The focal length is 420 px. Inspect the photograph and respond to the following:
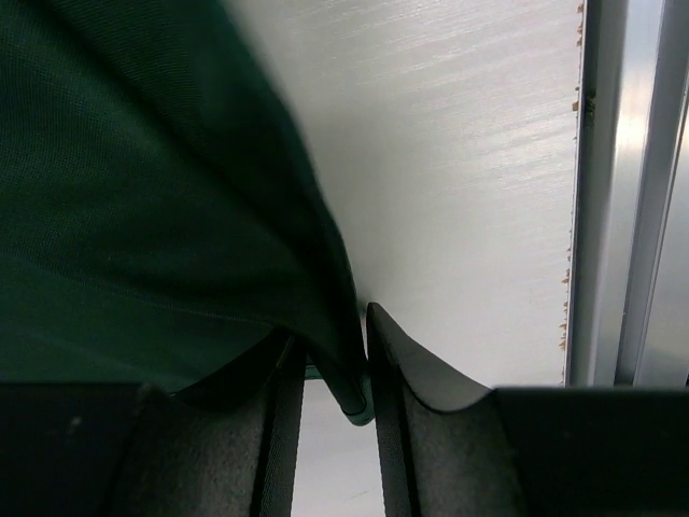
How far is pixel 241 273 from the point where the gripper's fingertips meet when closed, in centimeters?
3.6

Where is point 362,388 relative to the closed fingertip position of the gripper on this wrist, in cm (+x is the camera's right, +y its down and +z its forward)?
(1.0, 3.2, 1.7)

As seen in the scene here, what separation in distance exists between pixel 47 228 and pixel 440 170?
11.5cm

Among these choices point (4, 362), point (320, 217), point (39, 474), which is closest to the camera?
point (39, 474)

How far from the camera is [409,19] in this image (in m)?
0.104

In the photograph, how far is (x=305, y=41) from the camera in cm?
10.6

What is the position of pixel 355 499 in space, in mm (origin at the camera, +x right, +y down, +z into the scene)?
(5, 126, 222)

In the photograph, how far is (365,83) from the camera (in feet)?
0.367

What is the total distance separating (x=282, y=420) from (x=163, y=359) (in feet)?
0.293

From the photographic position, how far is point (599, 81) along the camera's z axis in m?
0.112

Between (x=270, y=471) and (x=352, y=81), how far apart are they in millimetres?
93

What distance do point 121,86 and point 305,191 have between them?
53 mm

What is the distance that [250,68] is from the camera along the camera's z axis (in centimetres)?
10.6

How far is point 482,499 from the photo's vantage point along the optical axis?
0.041 metres

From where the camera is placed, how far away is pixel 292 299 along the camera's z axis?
0.141 meters

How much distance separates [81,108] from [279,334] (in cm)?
7.5

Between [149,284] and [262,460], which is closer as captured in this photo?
[262,460]

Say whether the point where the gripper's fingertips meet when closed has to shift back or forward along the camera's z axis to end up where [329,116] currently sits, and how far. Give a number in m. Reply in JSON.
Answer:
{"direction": "back", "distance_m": 0.033}

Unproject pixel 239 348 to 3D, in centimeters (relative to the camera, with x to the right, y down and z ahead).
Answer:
(-3.9, 3.2, 15.5)

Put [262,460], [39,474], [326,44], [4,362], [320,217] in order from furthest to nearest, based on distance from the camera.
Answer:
[4,362]
[320,217]
[326,44]
[262,460]
[39,474]

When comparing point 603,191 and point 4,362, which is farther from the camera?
point 4,362

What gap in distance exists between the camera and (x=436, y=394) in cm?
7.2

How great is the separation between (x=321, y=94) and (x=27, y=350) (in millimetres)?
135

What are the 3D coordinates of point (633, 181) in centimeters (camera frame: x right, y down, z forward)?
(8.8, -2.4, 12.8)

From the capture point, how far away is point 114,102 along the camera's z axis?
104 millimetres

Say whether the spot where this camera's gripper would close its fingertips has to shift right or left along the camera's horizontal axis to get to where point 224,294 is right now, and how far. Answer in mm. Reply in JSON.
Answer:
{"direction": "left", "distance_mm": 36}

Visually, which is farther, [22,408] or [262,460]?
[262,460]
